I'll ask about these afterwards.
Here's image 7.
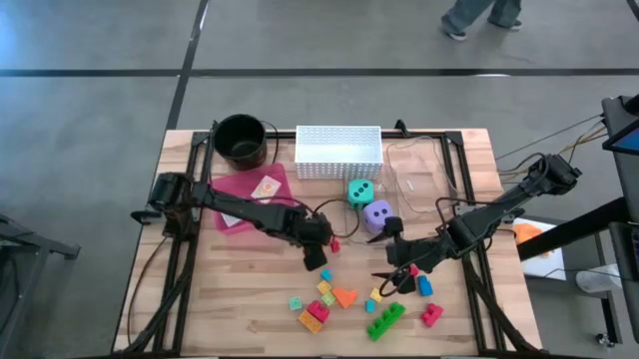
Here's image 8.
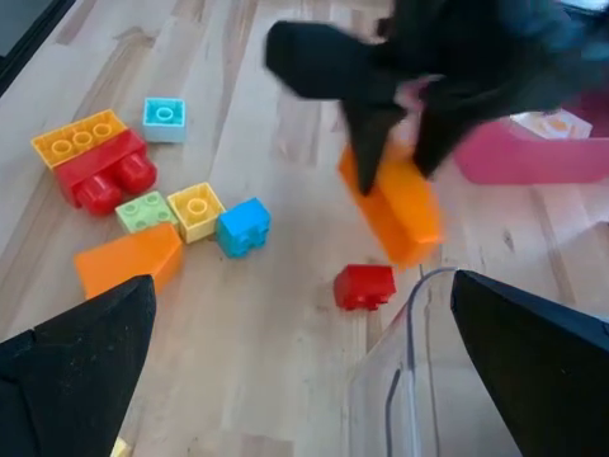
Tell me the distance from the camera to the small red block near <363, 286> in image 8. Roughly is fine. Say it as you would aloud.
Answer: eleven inches
